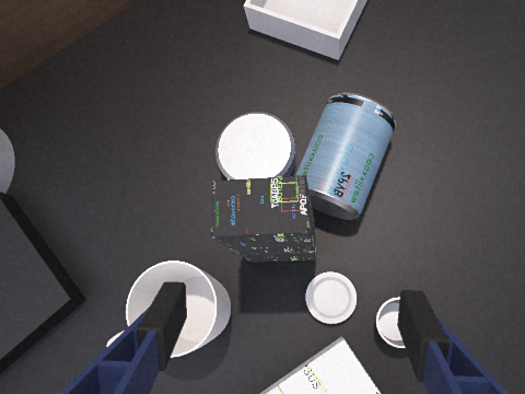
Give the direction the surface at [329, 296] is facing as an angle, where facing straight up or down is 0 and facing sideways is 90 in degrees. 0°.
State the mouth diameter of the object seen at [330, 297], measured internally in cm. 4.1 centimeters.
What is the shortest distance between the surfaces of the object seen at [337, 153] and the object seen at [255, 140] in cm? 1.1 centimeters.
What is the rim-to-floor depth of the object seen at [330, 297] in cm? 0.9 centimeters.
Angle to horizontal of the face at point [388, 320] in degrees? 0°.
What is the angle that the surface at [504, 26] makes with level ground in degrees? 0°.
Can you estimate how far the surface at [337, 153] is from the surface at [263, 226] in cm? 14.3 centimeters.
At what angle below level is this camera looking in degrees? 74°.
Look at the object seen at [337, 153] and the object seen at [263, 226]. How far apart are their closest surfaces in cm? 1.1 centimeters.
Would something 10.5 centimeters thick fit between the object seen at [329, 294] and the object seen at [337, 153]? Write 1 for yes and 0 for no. 0
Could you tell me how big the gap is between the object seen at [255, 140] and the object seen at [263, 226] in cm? 3.1 centimeters.
